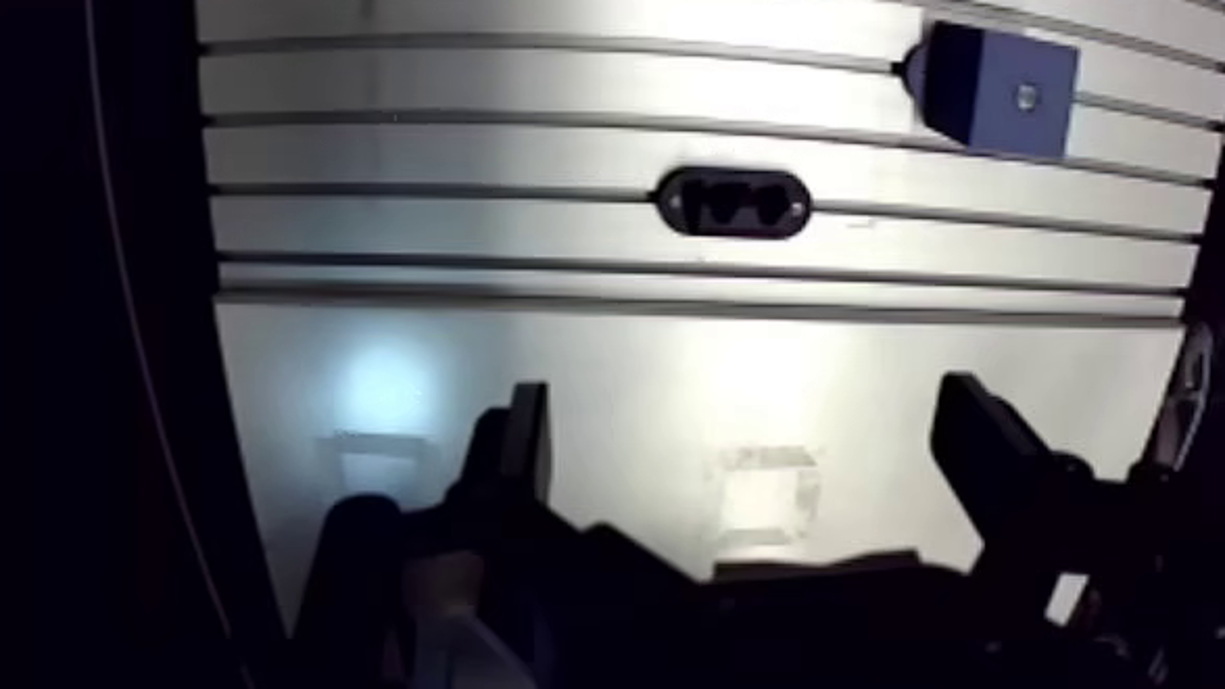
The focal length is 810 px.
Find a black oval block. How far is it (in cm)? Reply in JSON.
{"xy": [731, 203], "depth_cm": 51.2}
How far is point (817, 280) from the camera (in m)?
0.557
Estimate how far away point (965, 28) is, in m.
0.439
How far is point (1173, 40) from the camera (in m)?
0.483
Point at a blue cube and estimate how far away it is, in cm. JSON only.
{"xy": [996, 88], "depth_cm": 43.2}
